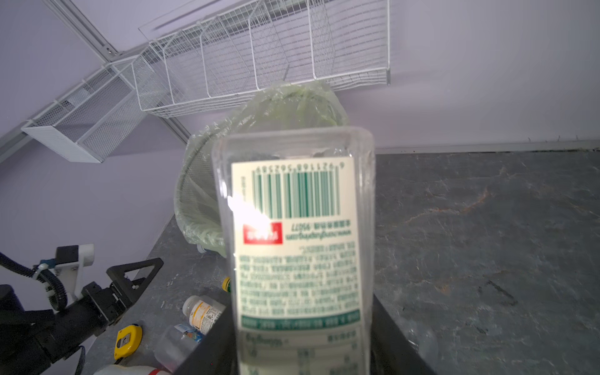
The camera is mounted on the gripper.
Operator: Approaching the yellow tape measure located at (128, 339) to sweep it over to the white label located at (295, 233): come at it from the left or right, in camera terms?
A: right B: left
Robot: B: left
Operator: To move the view from the yellow tape measure located at (128, 339) over to the white label located at (295, 233), should the camera pan right or left?
A: right B: left
Robot: A: right
Operator: In image coordinates where y increases downward, which object has the bigger y value: the yellow tape measure located at (128, 339) or the white label located at (295, 233)?
A: the white label B: the yellow tape measure
Robot: B: the yellow tape measure
Operator: Suppose the yellow tape measure located at (128, 339) and the white label located at (295, 233) were aligned directly in front of the lens, one behind the other. Which would hide the other, the white label located at (295, 233) or the yellow tape measure located at (128, 339)?
A: the yellow tape measure B: the white label
Robot: B: the white label
Operator: For the white label located at (295, 233) and the yellow tape measure located at (128, 339) to be equally far from the camera by moving only the yellow tape measure located at (128, 339), should the yellow tape measure located at (128, 339) go away from the camera or toward the camera?
A: away from the camera B: toward the camera
Robot: B: toward the camera
